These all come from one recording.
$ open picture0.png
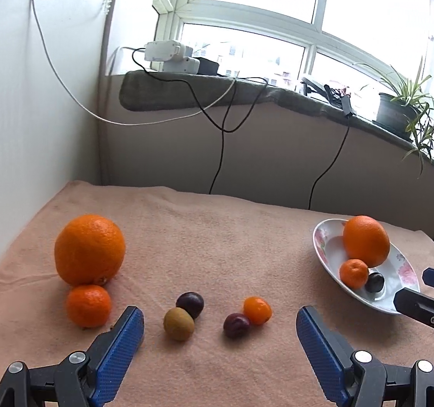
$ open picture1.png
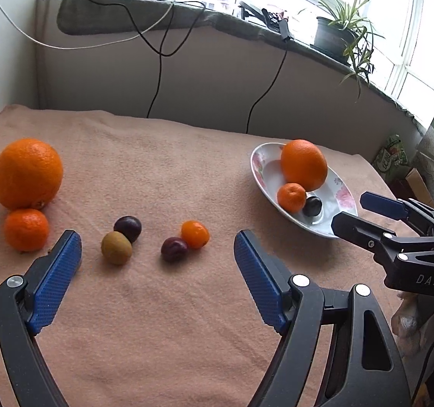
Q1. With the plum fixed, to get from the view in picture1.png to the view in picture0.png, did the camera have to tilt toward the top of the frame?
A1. yes

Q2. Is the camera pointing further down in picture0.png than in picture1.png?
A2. no

